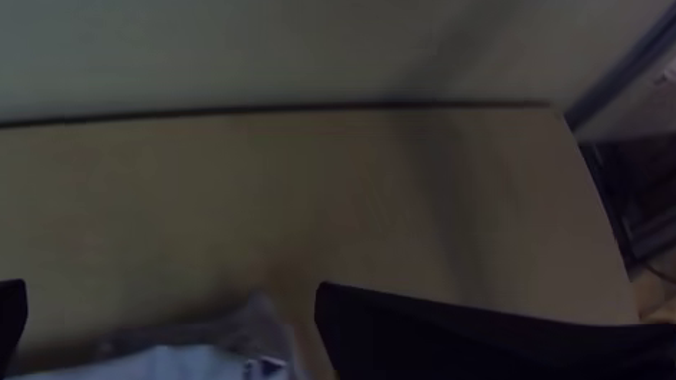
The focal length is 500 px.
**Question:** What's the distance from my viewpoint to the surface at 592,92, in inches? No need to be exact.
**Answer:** 34 inches

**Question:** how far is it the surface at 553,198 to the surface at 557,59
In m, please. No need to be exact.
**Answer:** 0.21 meters

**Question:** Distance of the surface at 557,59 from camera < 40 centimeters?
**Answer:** no

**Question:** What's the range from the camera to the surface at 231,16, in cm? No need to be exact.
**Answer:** 40 centimeters

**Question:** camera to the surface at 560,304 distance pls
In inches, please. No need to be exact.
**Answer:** 25 inches

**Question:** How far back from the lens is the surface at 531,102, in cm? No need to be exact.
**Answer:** 81 centimeters

